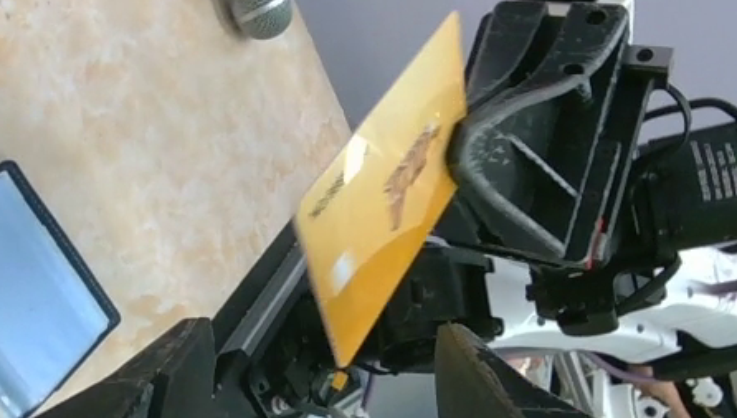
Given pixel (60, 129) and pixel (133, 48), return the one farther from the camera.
pixel (133, 48)

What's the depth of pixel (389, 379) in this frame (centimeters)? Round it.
~69 cm

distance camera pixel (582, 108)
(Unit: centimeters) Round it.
~27 cm

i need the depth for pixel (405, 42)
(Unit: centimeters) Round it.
~76 cm

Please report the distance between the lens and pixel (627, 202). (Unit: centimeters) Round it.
~36 cm

